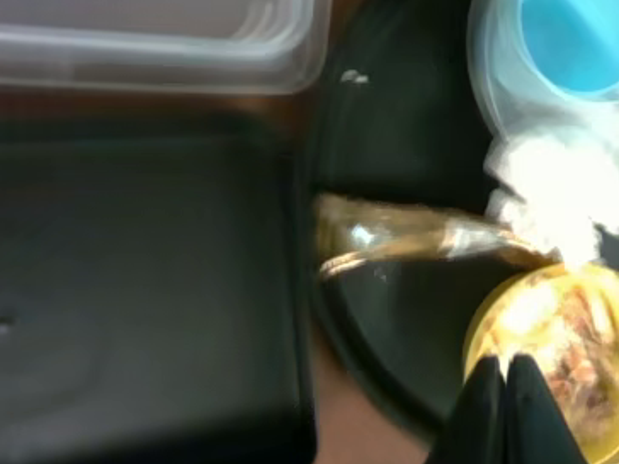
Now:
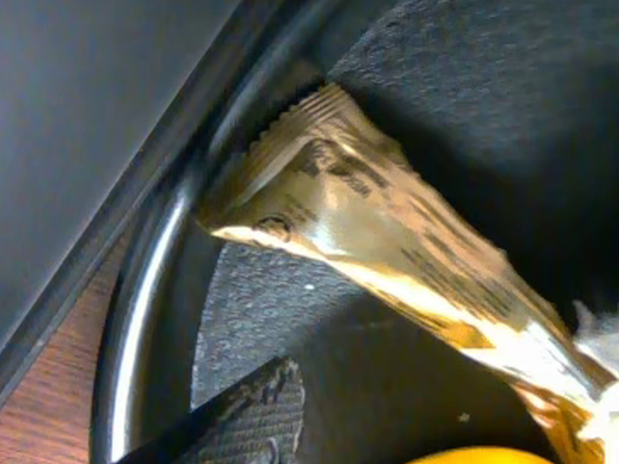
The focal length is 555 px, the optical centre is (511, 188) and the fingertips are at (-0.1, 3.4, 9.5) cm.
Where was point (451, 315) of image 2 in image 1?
[425, 243]
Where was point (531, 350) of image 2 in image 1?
[460, 227]
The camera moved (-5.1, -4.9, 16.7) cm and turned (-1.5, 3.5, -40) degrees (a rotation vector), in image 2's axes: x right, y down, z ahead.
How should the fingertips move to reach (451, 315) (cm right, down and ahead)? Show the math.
Same point in image 1: (425, 243)
Lens distortion: small
Corrected for the turn = (425, 243) rotated by (1.5, -3.5, 40) degrees = (382, 150)
Disparity in y = 150 − 315 = -165 px
Pixels from centre = 150 − 188 = -38 px
Depth = (focal length × move down − pixels from centre × move ahead) / disparity = (555 × (-4.9) − (-38) × 16.7) / (-165) = (-2719.5 − (-634.6)) / (-165) = -2084.9 / (-165) = 12.6 cm
Right of the camera = (x − centre x) × depth / focal length = (451 − 511) × 12.6 / 555 = -1.4 cm
Down from the camera = (y − centre y) × depth / focal length = (315 − 188) × 12.6 / 555 = 2.9 cm
Offset = (right, down, depth) − fingertips = (-1.4, 2.9, 12.6) − (-0.1, 3.4, 9.5) = (-1.3, -0.5, 3.1) cm
Between the fingers? no
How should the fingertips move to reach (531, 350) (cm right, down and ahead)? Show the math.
Same point in image 1: (460, 227)
Lens distortion: small
Corrected for the turn = (460, 227) rotated by (1.5, -3.5, 40) degrees = (420, 160)
Disparity in y = 160 − 350 = -190 px
Pixels from centre = 160 − 188 = -28 px
Depth = (focal length × move down − pixels from centre × move ahead) / disparity = (555 × (-4.9) − (-28) × 16.7) / (-190) = (-2719.5 − (-467.6)) / (-190) = -2251.9 / (-190) = 11.9 cm
Right of the camera = (x − centre x) × depth / focal length = (531 − 511) × 11.9 / 555 = 0.4 cm
Down from the camera = (y − centre y) × depth / focal length = (350 − 188) × 11.9 / 555 = 3.5 cm
Offset = (right, down, depth) − fingertips = (0.4, 3.5, 11.9) − (-0.1, 3.4, 9.5) = (0.5, 0.1, 2.4) cm
Between the fingers? no
